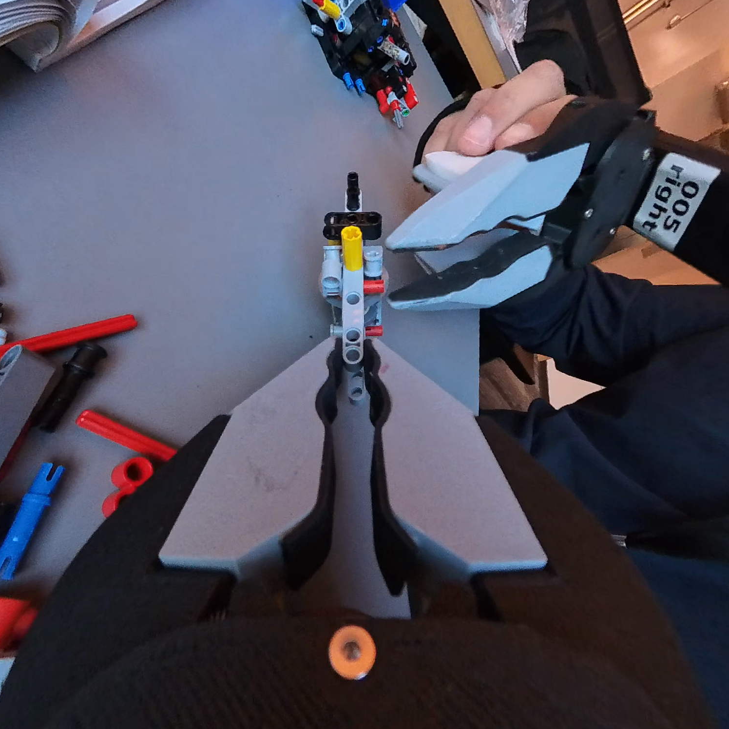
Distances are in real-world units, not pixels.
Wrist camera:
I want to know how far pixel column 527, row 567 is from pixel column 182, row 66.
~0.222 metres
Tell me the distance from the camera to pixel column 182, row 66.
0.172 metres, roughly.
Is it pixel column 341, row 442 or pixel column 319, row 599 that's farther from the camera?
The more distant is pixel column 341, row 442.
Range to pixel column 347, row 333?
Roughly 0.144 metres.
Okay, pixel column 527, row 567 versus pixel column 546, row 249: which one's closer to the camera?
It's pixel column 527, row 567.
